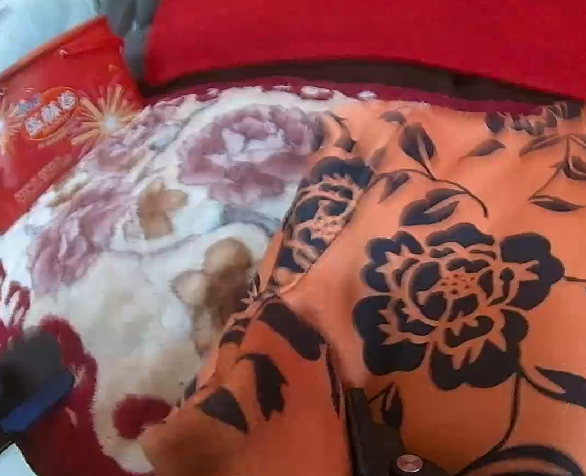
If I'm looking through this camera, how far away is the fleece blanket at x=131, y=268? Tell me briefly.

Close to 19.8 centimetres.

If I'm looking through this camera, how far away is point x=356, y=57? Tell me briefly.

Close to 37.3 centimetres.

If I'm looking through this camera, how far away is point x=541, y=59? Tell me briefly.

Close to 26.7 centimetres.

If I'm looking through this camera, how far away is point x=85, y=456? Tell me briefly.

Close to 13.3 centimetres.

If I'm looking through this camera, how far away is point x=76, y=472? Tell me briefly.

Close to 12.7 centimetres.

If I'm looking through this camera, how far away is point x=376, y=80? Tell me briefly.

Close to 37.2 centimetres.

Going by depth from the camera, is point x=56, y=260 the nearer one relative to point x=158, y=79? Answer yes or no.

yes

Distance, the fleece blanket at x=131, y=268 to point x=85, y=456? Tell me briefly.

roughly 11.8 centimetres

